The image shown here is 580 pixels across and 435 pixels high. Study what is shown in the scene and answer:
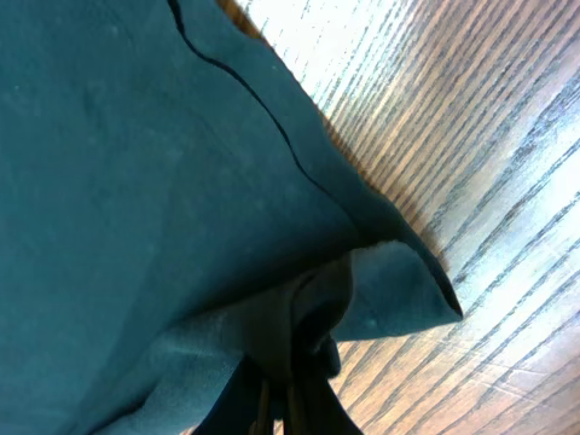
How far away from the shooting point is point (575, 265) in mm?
138

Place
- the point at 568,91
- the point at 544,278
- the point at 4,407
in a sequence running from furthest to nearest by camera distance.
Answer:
the point at 4,407 > the point at 544,278 > the point at 568,91

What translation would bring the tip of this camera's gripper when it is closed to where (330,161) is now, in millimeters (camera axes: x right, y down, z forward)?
(18, -55, 47)

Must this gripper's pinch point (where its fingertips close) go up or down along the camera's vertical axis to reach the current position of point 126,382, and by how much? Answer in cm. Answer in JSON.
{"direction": "down", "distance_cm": 6.2}

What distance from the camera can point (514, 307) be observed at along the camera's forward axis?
150 mm

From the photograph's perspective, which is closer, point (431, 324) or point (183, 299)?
point (431, 324)

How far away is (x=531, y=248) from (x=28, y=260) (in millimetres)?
231

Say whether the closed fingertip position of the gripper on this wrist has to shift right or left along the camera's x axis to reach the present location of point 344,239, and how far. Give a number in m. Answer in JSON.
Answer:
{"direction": "right", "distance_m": 0.025}

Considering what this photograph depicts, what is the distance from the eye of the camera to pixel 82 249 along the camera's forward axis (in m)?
0.191

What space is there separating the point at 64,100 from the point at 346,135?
0.114 metres

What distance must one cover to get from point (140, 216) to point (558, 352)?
181mm

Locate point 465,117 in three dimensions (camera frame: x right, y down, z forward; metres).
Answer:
(0.055, -0.031, 0.125)

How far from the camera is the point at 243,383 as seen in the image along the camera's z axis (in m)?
0.068

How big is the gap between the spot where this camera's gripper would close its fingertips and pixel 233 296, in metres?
0.090

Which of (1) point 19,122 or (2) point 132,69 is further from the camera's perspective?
(1) point 19,122

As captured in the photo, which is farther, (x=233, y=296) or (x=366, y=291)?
(x=233, y=296)

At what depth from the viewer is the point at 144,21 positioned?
133 mm

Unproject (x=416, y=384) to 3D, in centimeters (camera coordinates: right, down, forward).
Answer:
(5.7, 7.6, 18.0)

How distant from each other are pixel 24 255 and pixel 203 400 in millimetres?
120

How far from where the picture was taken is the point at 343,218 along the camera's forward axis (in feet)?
0.495

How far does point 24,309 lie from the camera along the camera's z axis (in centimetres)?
21.9

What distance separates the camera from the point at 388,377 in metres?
0.182

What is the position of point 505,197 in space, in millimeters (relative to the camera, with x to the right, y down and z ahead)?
(72, -7, 133)

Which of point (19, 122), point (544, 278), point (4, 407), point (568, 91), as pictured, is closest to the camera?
point (568, 91)

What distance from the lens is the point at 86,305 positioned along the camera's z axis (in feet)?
0.686

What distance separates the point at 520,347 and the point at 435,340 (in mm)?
31

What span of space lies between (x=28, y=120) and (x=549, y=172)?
7.85 inches
